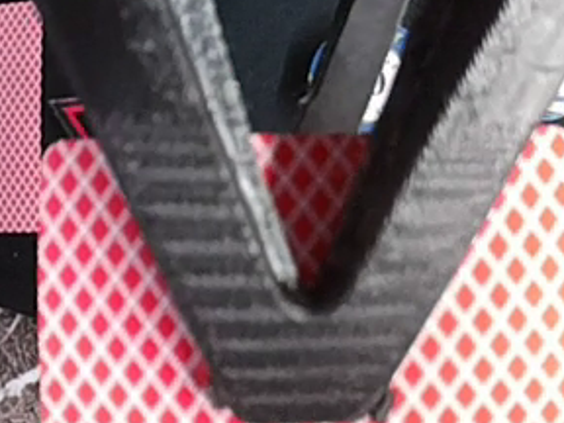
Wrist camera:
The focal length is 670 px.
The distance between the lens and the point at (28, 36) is 0.24m.
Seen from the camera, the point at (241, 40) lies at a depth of 0.24m.
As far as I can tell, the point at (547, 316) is 0.07m from the camera.
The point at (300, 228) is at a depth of 0.07m.
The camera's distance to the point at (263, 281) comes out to 0.06m.
